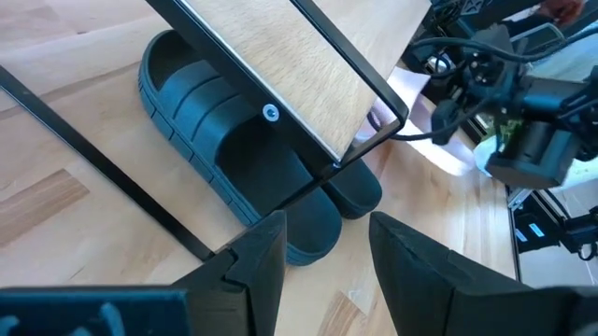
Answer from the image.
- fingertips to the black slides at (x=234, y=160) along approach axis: 13.6 cm
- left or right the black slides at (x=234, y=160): left
